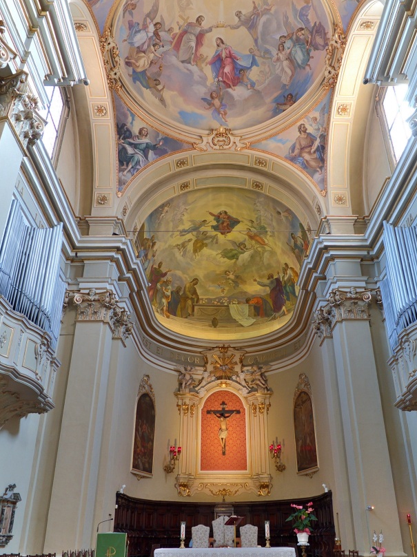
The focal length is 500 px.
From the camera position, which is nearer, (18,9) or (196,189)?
(18,9)

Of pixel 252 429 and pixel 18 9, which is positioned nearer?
pixel 18 9

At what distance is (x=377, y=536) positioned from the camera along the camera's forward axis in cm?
1116

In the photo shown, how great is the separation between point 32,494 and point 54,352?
3.71m

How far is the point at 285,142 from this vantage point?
55.3ft

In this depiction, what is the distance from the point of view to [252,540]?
10.9 m

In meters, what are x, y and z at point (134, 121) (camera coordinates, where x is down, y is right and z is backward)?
(-5.07, -2.40, -16.38)

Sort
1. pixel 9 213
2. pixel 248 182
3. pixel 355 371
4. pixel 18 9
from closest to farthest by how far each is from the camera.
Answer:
pixel 18 9 < pixel 9 213 < pixel 355 371 < pixel 248 182

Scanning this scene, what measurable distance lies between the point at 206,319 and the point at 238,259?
3139 millimetres

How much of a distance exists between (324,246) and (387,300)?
117 inches

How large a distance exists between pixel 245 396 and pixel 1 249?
13261 mm

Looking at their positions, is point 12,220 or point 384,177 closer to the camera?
point 12,220

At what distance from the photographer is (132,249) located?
15.8 m

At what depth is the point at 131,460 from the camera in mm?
16256

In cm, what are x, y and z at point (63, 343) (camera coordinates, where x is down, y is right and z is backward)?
(179, -401, -1391)

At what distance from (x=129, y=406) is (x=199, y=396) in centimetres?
423

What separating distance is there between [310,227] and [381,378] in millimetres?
5961

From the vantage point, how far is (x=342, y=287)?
14169 millimetres

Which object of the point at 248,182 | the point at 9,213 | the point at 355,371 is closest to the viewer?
the point at 9,213

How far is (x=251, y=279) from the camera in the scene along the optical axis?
70.5 ft

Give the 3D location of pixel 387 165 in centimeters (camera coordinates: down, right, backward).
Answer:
(-314, 498, -1382)

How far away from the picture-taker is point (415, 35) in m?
8.02

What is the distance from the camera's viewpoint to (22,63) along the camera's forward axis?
795 centimetres
